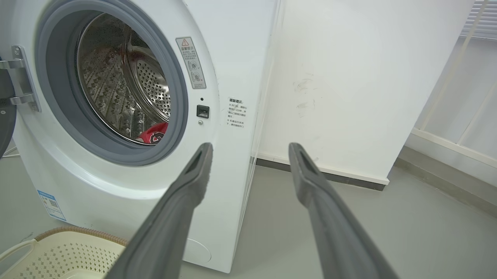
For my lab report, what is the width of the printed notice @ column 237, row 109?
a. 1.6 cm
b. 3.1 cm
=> b.
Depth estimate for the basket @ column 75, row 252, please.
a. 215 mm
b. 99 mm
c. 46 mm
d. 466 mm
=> d.
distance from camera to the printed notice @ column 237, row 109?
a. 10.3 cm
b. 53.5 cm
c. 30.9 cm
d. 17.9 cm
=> c.
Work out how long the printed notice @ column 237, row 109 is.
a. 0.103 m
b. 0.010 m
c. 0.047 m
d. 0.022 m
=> c.
